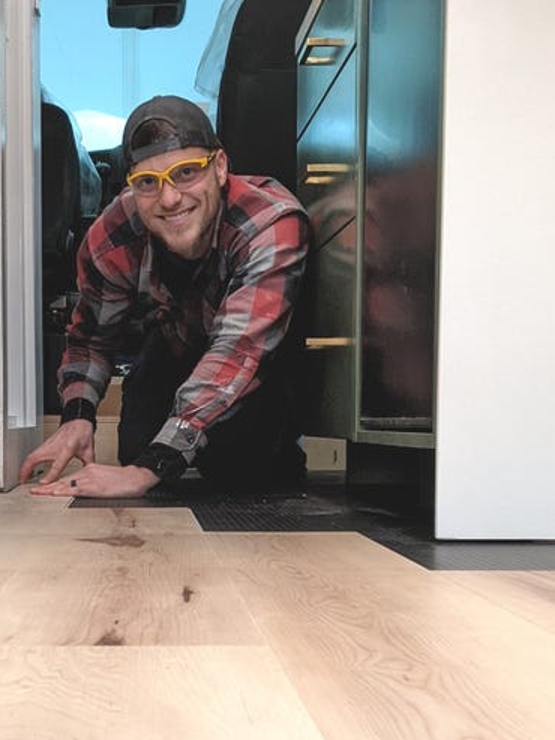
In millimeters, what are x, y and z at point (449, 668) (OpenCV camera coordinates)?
(130, 228, 805)

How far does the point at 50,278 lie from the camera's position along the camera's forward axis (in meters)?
3.76

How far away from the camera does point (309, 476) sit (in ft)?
9.72

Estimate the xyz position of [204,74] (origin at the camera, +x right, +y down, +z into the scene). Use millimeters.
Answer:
(-359, -1456, 4951)

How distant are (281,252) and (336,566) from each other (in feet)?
3.63

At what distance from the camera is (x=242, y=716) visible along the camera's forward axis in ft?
2.21

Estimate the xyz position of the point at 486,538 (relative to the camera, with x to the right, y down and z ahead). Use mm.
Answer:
(309, 249, 1565)

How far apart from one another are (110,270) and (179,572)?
1.39m

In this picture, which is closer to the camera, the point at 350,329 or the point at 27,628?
the point at 27,628

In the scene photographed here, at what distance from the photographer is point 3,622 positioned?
3.01 ft

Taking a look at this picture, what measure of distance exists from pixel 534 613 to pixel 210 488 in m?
1.39

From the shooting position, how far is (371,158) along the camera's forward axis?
79.9 inches

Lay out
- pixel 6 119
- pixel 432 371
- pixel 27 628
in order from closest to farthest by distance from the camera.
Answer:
1. pixel 27 628
2. pixel 432 371
3. pixel 6 119

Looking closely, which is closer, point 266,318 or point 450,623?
point 450,623

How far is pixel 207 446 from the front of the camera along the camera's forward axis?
2630 mm

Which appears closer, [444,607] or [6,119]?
[444,607]

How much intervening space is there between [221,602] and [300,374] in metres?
1.85

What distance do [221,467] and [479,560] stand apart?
1.32 metres

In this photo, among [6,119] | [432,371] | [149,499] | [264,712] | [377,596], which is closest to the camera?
[264,712]

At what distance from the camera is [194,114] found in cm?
225

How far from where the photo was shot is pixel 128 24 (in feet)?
19.4

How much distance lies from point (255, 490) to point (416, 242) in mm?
847

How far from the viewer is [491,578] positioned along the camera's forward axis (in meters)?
1.21
